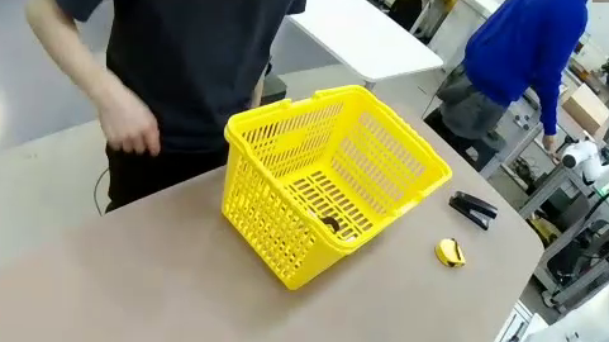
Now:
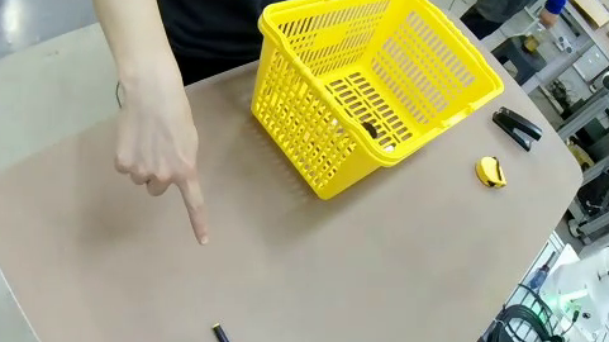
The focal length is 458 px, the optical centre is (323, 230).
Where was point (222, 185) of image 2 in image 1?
[198, 281]
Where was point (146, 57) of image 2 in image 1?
moved
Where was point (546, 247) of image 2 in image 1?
[514, 319]
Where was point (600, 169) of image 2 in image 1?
[569, 237]
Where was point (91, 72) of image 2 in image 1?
[70, 176]
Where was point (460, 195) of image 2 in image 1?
[421, 277]
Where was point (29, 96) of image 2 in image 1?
[11, 198]
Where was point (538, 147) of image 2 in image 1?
[495, 225]
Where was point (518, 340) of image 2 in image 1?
out of view
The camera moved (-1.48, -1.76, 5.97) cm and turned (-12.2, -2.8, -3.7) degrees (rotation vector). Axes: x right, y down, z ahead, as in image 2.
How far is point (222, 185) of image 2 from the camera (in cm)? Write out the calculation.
Same point in image 1: (198, 281)
Lens distortion: small
With the camera's turn undone = (198, 281) rotated by (12.2, 2.8, 3.7) degrees = (222, 176)
Shift in y = 176 − 185 = -9 px, too small to triangulate
Depth ≈ 62.5 cm
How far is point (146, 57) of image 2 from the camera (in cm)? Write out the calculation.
Same point in image 1: it moved, so can't triangulate
Depth ≈ 40.3 cm
